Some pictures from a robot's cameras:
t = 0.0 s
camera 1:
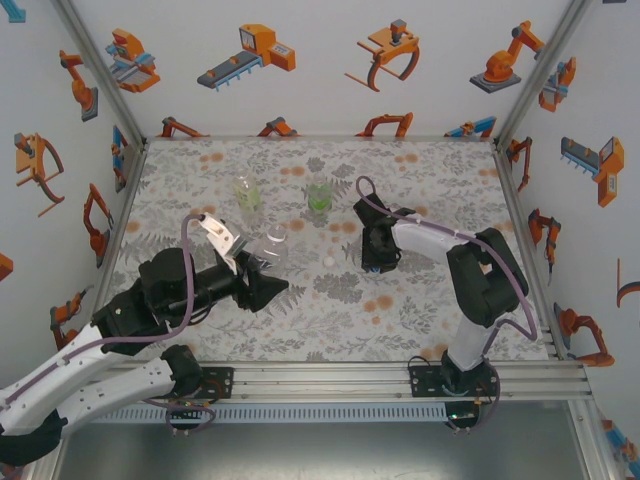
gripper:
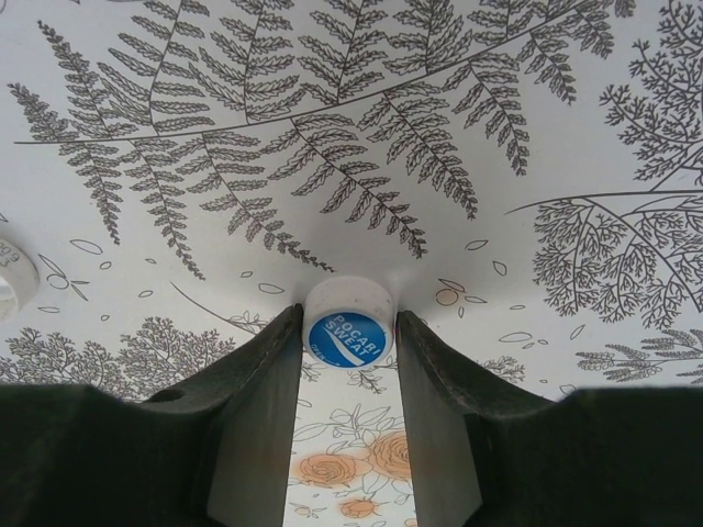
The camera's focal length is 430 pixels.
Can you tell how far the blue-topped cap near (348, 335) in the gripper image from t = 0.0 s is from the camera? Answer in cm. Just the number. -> 14
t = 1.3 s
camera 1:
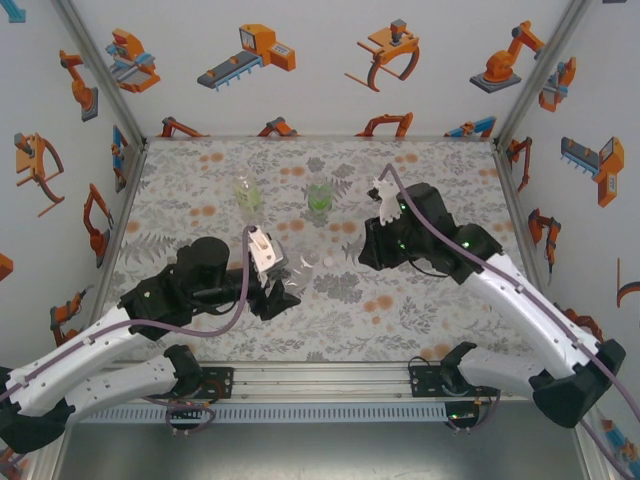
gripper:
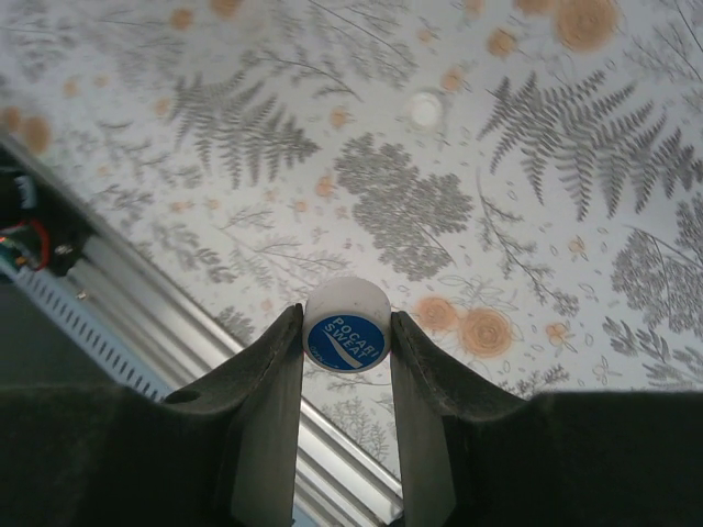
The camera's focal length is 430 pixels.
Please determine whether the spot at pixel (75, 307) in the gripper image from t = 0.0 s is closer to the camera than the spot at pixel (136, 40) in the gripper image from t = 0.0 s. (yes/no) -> no
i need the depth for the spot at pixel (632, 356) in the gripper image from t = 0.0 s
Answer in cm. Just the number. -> 16
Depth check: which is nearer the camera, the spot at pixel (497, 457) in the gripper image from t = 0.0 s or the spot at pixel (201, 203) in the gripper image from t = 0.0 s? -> spot at pixel (497, 457) in the gripper image from t = 0.0 s
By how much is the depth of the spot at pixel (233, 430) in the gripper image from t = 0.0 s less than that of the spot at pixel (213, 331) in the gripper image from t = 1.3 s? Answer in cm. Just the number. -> 35
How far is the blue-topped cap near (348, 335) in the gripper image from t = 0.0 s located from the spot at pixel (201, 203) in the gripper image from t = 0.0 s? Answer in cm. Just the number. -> 6
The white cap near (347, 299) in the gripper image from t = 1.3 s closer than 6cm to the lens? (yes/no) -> no
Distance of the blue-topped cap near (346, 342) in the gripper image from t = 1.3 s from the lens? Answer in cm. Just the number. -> 14
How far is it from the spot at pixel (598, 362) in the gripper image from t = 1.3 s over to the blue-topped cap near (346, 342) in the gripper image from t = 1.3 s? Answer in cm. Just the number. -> 27
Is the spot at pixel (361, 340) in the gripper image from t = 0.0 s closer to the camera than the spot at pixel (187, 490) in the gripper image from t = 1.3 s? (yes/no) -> no
